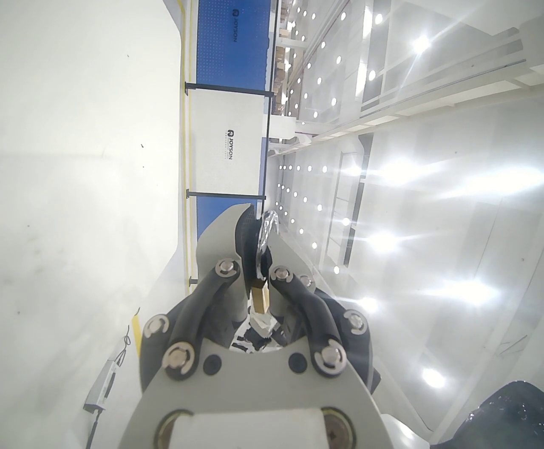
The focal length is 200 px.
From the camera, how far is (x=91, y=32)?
203mm

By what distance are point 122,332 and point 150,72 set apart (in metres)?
0.476

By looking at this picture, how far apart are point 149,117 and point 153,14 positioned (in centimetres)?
18.3

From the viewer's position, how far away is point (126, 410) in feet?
4.846

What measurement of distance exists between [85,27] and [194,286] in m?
3.775

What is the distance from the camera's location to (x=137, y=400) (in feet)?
5.449

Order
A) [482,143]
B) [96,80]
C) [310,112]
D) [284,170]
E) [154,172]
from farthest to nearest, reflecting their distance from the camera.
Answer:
[284,170] → [310,112] → [482,143] → [154,172] → [96,80]

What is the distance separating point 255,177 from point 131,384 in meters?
2.756

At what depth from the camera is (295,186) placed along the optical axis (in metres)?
7.649

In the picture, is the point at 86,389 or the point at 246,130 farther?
the point at 246,130

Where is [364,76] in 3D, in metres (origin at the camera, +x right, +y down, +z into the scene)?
(2.232, -3.288, 4.349)

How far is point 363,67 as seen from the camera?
4.301 meters

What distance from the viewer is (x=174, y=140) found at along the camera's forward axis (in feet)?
1.793

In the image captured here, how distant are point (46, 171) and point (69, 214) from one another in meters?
0.050

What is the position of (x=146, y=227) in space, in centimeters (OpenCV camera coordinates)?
(-24.1, 0.6, 41.3)

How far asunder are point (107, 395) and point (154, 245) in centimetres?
139.9

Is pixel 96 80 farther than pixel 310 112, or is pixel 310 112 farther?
pixel 310 112

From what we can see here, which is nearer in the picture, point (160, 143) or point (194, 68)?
point (160, 143)

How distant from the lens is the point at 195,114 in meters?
2.902

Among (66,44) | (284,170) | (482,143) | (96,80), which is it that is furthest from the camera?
(284,170)

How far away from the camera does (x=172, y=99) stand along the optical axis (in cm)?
49.3

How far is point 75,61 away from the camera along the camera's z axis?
0.190 m

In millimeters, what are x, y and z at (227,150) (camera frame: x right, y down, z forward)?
(-553, -1107, 3025)
